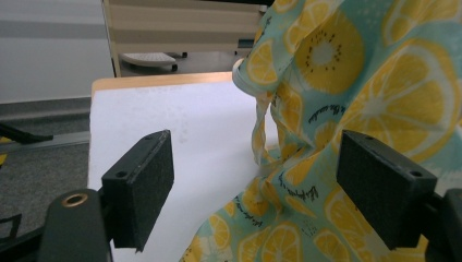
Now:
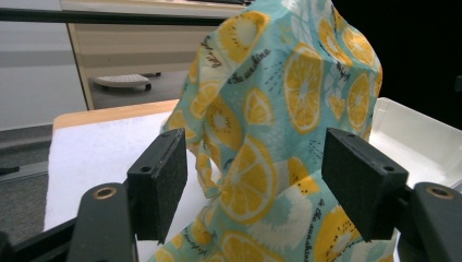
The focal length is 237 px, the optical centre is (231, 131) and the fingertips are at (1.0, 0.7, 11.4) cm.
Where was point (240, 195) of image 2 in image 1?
[377, 133]
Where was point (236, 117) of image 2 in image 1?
[364, 38]
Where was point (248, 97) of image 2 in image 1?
[401, 0]
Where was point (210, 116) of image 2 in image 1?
[308, 49]
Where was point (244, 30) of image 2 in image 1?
out of view
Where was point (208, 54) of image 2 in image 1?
out of view
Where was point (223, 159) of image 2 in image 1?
[309, 111]
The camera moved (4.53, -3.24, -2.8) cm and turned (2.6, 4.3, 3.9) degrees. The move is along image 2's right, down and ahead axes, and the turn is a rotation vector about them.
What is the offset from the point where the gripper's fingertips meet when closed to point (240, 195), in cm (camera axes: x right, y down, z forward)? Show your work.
Match in image 1: (377, 133)
Lens distortion: small
With the camera's turn undone = (377, 133) rotated by (-2.6, -4.3, -3.9) degrees = (354, 135)
Disparity in x = 354 - 240 = 114 px
Pixels from centre = 354 - 231 = 123 px
Depth = (focal length * move right - pixels from centre * move ahead) / disparity = (237 * 4.53 - 123 * (-2.8)) / 114 = (1073.61 - (-344.4)) / 114 = 1418.01 / 114 = 12.4 cm
Right of the camera = (x - centre x) * depth / focal length = (240 - 231) * 12.4 / 237 = 0.5 cm
Down from the camera = (y - centre y) * depth / focal length = (195 - 131) * 12.4 / 237 = 3.3 cm
Offset = (right, down, depth) - fingertips = (0.5, 3.3, 12.4) - (1.0, 0.7, 11.4) = (-0.5, 2.6, 1.0) cm
If I closed now, would that point be between the fingertips? no
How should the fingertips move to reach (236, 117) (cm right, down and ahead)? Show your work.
Match in image 1: (364, 38)
Lens distortion: small
With the camera's turn undone = (364, 38) rotated by (-2.6, -4.3, -3.9) degrees = (334, 46)
Disparity in x = 334 - 236 = 98 px
Pixels from centre = 334 - 231 = 103 px
Depth = (focal length * move right - pixels from centre * move ahead) / disparity = (237 * 4.53 - 103 * (-2.8)) / 98 = (1073.61 - (-288.4)) / 98 = 1362.01 / 98 = 13.9 cm
Right of the camera = (x - centre x) * depth / focal length = (236 - 231) * 13.9 / 237 = 0.3 cm
Down from the camera = (y - centre y) * depth / focal length = (117 - 131) * 13.9 / 237 = -0.8 cm
Offset = (right, down, depth) - fingertips = (0.3, -0.8, 13.9) - (1.0, 0.7, 11.4) = (-0.7, -1.5, 2.5) cm
If I closed now, would that point be between the fingertips? no
